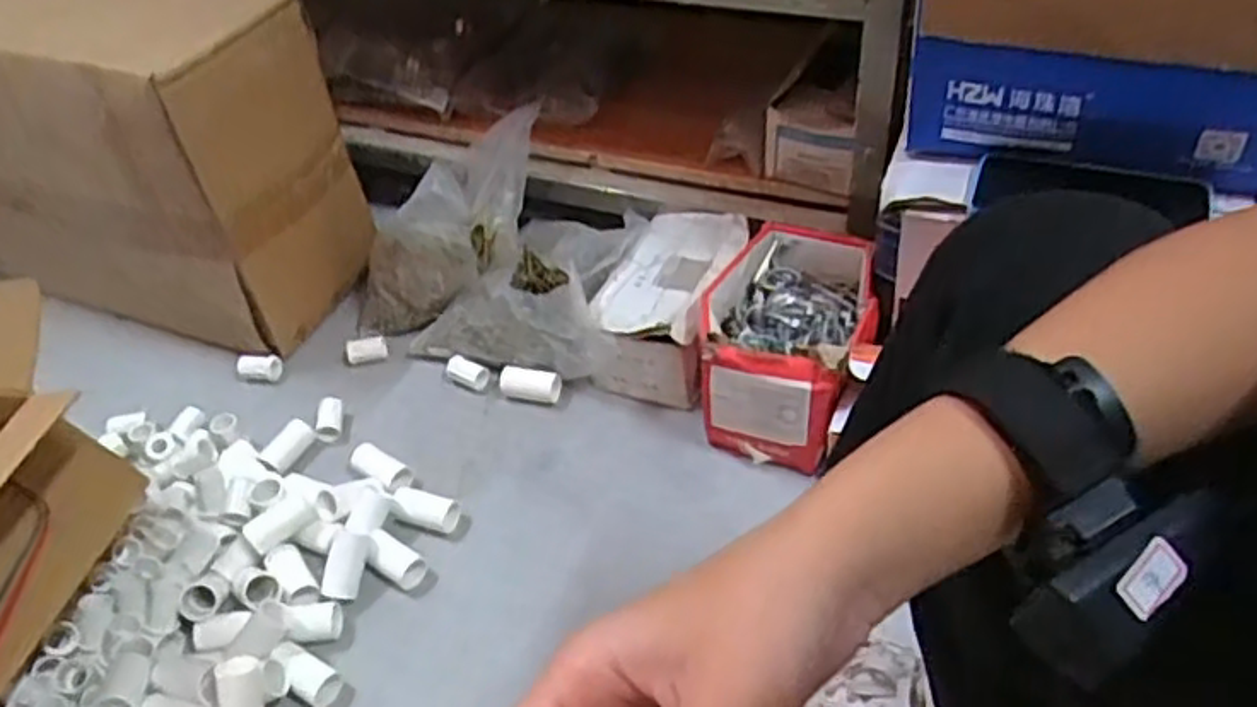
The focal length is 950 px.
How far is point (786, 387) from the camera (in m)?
0.812
